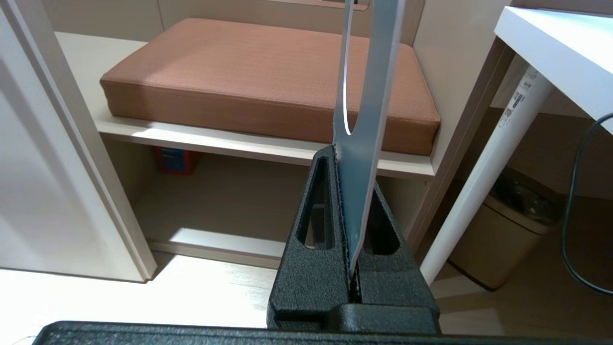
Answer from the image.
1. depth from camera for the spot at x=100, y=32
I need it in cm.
The spot at x=100, y=32 sits about 100.7 centimetres away.
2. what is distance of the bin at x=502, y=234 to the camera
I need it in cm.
It's about 78.0 centimetres away.
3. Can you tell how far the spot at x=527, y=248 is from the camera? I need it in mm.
I'd say 759 millimetres.
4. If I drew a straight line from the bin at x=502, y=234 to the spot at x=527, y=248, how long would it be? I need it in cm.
Looks like 6.3 centimetres.
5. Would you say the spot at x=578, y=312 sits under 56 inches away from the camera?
Yep
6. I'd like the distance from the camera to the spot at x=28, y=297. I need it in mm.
About 786 millimetres from the camera.
